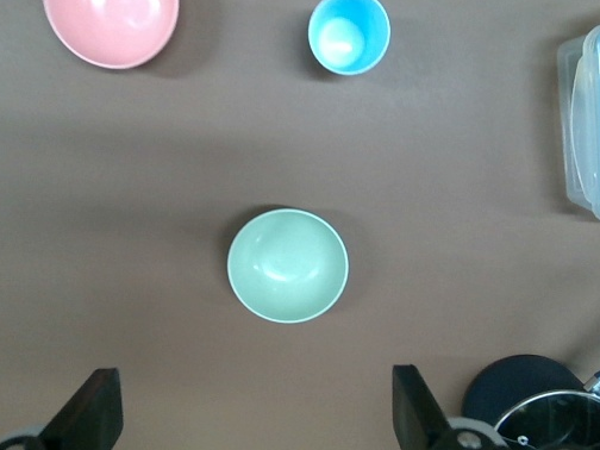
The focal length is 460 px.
[INFO] side offset the blue bowl located at 350,30: 8.2 centimeters to the right
[INFO] the green bowl located at 287,258 sideways distance from gripper: 1.3 centimeters to the right
[INFO] gripper advance to level with the green bowl located at 287,258: 39.4 centimeters
[INFO] gripper-frame vertical shift to the blue bowl located at 350,30: 20.9 centimeters up
[INFO] gripper advance to level with the blue bowl located at 350,30: 36.5 centimeters
